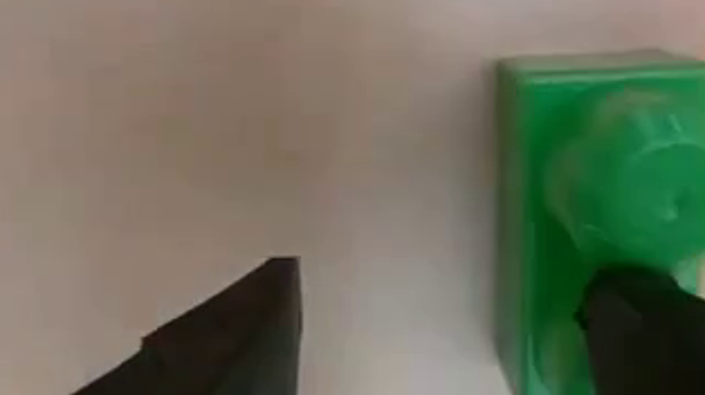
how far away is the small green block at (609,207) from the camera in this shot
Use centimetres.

10

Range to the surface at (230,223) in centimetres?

14

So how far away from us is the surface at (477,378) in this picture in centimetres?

16

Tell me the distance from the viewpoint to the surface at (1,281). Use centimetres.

15

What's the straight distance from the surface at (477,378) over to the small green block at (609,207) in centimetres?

7

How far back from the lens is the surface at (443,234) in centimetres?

15

